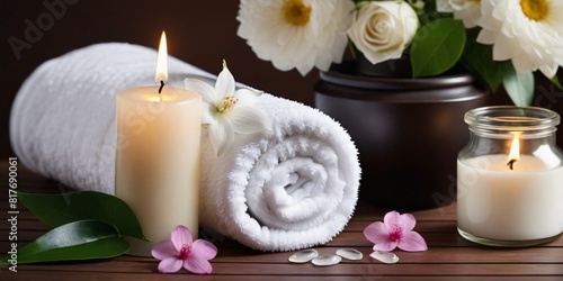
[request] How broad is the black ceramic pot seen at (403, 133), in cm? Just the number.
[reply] 15.1
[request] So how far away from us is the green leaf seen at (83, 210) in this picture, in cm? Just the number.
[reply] 121.4
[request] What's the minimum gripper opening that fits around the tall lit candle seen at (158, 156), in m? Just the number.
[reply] 0.066
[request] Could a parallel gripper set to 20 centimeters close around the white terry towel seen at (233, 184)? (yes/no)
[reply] Yes.
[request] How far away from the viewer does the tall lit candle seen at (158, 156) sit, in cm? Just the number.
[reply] 117.8
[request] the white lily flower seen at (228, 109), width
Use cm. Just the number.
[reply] 6.0
